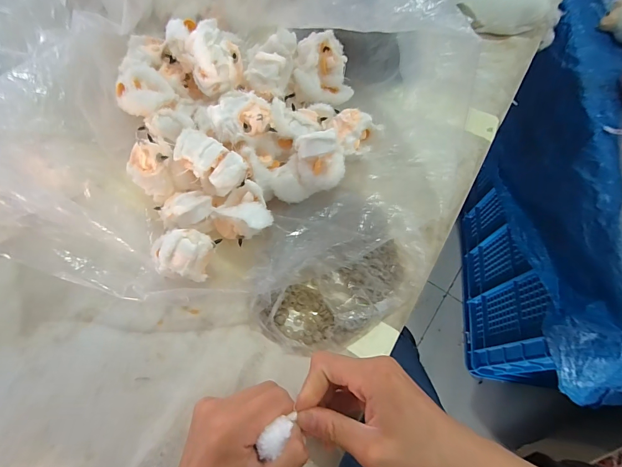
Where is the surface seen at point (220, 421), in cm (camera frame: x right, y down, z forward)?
(-6.2, 12.9, 22.7)

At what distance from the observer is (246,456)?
22.7 centimetres

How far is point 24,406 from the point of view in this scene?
284mm

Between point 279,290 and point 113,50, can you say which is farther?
point 113,50

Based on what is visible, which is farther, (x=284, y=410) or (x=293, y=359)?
(x=293, y=359)

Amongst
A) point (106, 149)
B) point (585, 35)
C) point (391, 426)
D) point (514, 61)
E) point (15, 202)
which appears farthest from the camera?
point (585, 35)

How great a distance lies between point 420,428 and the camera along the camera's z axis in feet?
0.744

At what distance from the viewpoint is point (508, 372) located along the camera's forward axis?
2.997 ft

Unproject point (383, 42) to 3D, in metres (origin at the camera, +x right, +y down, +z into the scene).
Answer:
(0.081, -0.216, 0.406)

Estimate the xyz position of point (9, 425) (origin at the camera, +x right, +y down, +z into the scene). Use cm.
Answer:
(-26.0, 16.6, 27.7)

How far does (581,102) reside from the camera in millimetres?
747

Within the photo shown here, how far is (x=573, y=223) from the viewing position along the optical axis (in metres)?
0.702

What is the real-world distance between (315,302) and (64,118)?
0.286 metres

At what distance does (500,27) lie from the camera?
53.0 centimetres

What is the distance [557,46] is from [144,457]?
1090mm

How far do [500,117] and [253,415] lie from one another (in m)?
0.483

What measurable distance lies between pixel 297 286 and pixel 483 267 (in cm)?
86.3

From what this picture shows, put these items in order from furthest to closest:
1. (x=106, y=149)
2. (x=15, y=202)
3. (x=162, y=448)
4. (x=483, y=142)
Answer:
(x=483, y=142)
(x=106, y=149)
(x=162, y=448)
(x=15, y=202)

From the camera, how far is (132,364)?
0.306m

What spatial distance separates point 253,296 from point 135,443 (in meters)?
0.157

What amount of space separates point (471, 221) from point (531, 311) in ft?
1.346

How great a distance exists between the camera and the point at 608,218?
628mm

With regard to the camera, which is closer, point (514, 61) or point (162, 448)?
point (162, 448)
